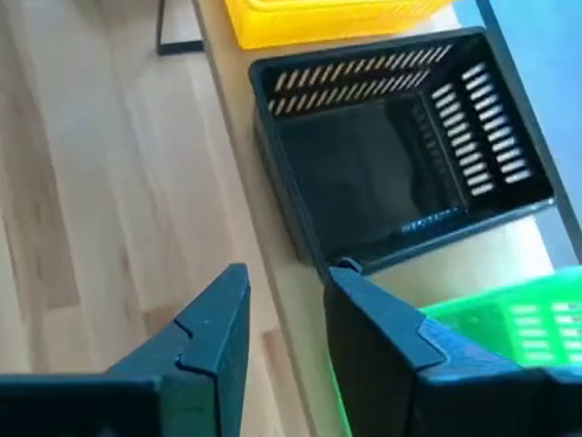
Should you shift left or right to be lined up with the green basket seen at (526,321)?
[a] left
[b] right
[b] right
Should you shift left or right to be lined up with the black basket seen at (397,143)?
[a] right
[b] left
[a] right
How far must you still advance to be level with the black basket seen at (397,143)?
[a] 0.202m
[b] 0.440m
[a] 0.202m
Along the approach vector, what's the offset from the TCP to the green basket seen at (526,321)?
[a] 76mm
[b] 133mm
[b] 133mm
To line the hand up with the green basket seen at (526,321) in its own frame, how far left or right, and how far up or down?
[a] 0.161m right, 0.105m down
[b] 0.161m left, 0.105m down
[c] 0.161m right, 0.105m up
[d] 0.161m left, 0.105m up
[a] 0.161m right, 0.105m down
